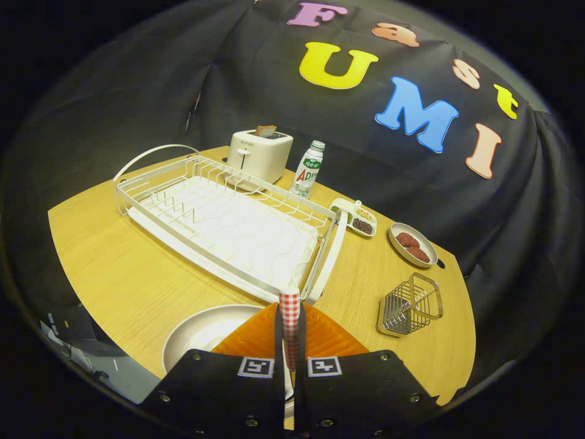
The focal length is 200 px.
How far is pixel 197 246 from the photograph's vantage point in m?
0.232

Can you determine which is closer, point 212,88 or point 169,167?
point 169,167

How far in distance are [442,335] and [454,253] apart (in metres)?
0.709

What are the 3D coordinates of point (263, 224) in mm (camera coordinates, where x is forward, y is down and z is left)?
(405, 12, 59)

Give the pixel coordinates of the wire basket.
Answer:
(409, 305)

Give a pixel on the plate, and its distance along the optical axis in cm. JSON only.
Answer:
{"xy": [197, 335], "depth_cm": 17.6}

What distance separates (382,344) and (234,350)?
28.5cm

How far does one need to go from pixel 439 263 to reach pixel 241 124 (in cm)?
103.6

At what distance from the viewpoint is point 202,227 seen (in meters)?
0.345

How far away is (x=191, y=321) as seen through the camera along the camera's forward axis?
0.582ft

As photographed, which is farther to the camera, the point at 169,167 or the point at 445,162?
the point at 445,162

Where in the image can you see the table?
[112,268]

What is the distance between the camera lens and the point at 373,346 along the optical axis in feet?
0.749

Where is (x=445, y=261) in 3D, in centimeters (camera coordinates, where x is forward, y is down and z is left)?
(55.5, 17.0, -55.9)

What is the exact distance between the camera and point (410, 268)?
458 mm

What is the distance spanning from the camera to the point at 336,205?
598 millimetres

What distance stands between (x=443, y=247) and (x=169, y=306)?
1077mm

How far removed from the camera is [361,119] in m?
0.679

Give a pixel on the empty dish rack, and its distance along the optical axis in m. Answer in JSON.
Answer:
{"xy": [228, 225], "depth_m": 0.370}

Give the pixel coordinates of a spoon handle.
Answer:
(289,317)

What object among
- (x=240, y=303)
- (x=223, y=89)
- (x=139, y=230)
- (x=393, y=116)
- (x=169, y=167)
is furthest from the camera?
(x=223, y=89)

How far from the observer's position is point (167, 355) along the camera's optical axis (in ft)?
0.416
